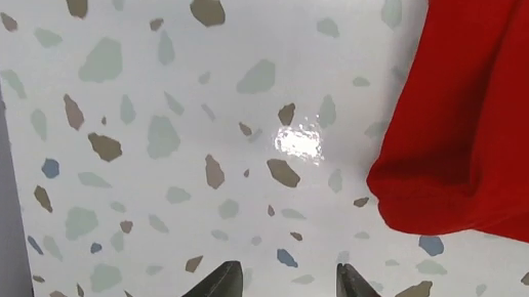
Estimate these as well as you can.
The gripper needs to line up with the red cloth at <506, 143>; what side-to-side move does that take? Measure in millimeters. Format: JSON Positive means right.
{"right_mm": 99}
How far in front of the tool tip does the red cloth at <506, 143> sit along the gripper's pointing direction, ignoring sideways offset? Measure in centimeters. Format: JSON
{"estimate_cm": 6.1}
